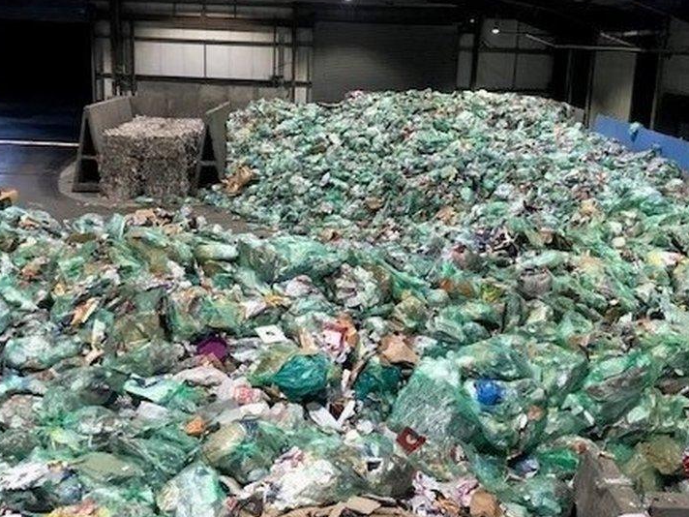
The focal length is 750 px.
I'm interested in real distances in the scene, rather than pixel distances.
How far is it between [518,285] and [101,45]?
15.8 m

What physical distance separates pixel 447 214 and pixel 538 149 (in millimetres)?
2896

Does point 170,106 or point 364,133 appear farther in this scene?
point 170,106

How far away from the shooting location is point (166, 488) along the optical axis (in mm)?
3303

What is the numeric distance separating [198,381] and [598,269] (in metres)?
3.60

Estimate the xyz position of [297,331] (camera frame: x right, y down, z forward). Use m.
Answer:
(-0.31, 0.48, 4.92)

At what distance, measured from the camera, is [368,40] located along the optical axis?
18.8 meters

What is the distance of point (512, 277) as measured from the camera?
243 inches

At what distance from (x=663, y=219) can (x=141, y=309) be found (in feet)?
18.6

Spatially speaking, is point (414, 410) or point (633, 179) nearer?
point (414, 410)

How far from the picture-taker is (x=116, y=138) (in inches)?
456

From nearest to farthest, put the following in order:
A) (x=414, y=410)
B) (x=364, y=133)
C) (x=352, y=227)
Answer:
(x=414, y=410), (x=352, y=227), (x=364, y=133)

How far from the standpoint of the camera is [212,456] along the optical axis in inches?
137

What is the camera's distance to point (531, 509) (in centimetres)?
357

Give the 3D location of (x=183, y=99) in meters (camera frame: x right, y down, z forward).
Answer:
(-3.31, -3.27, 15.28)

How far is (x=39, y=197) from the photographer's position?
1227 centimetres

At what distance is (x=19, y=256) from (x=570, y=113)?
11.3 meters

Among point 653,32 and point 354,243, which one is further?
point 653,32

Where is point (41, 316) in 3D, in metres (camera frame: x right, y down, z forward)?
(-2.10, 0.40, 5.15)

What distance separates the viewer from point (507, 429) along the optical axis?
3941 millimetres

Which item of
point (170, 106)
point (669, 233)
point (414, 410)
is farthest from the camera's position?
point (170, 106)

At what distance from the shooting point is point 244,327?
16.4ft

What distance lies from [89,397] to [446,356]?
213 centimetres
